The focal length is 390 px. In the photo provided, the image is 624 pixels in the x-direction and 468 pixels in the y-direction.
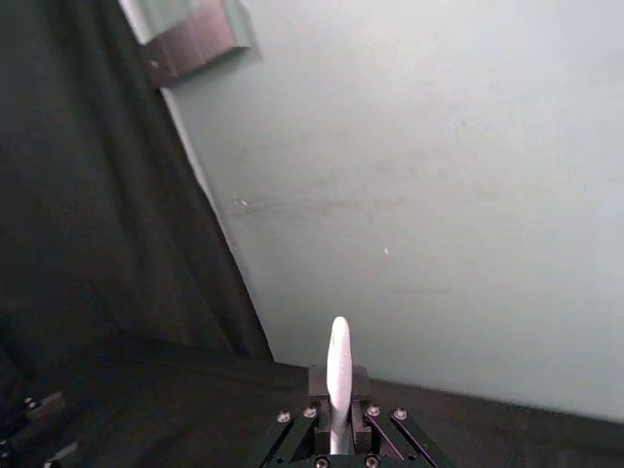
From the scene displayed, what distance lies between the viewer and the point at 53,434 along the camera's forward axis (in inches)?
22.76

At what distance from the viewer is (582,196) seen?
0.553 meters

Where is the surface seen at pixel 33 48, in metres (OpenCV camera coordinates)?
(-0.527, -0.354, 0.722)

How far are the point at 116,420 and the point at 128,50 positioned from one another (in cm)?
71.6

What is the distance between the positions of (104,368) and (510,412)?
0.687 m

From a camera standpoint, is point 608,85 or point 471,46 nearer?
point 608,85

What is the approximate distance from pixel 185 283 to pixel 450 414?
0.724 m

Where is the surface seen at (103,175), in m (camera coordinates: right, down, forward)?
(-0.448, -0.127, 0.824)

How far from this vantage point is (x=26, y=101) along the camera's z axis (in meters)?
0.725

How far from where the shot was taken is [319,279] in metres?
0.880

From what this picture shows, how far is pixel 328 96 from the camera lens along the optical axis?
687 millimetres

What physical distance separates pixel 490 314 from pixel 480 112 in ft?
1.189

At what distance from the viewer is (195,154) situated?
0.913 metres

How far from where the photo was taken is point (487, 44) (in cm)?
53.6

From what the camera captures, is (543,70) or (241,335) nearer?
(543,70)

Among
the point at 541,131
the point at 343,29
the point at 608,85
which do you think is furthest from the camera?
the point at 343,29

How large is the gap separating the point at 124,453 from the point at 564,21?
31.28 inches

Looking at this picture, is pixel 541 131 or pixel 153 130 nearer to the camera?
pixel 541 131

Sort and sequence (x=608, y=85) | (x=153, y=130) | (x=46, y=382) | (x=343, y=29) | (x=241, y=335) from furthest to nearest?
(x=241, y=335) → (x=153, y=130) → (x=46, y=382) → (x=343, y=29) → (x=608, y=85)

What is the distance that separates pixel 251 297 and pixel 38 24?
738mm

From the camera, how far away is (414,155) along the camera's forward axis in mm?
653

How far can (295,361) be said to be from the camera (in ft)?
3.442

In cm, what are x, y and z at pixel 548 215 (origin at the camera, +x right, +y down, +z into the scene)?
(36.5, -2.9, 58.7)
